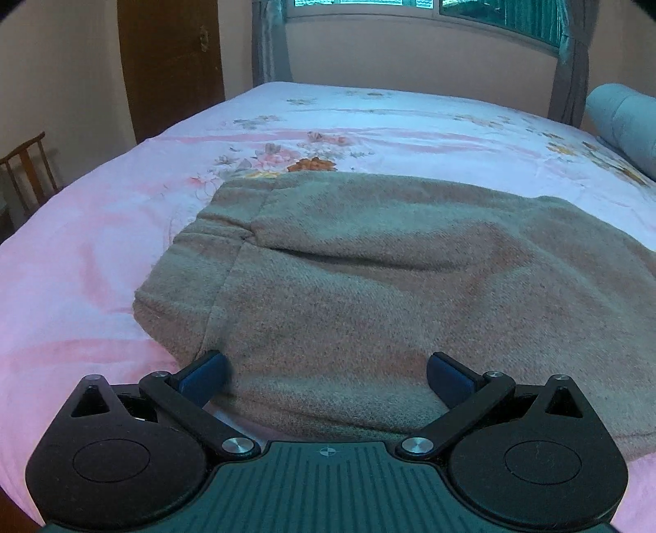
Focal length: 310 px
does the surface at (x=158, y=98) exceed 250 centimetres in distance from the camera
no

Relative to the camera, is the surface at (x=423, y=36) nearer than the surface at (x=149, y=82)?
yes

the camera and the surface at (x=538, y=410) more than 14 centimetres apart?
no

